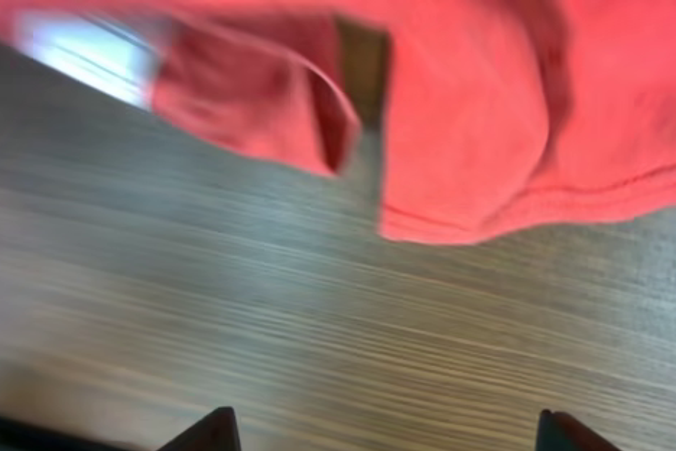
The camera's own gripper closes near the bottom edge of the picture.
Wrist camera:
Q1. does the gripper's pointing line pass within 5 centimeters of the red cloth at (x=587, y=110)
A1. No

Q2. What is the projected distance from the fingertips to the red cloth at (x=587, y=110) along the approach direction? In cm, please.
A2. The red cloth at (x=587, y=110) is 7.8 centimeters ahead.

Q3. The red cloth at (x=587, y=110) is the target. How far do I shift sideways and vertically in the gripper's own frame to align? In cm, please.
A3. It's 5.7 centimeters right and 5.3 centimeters up.

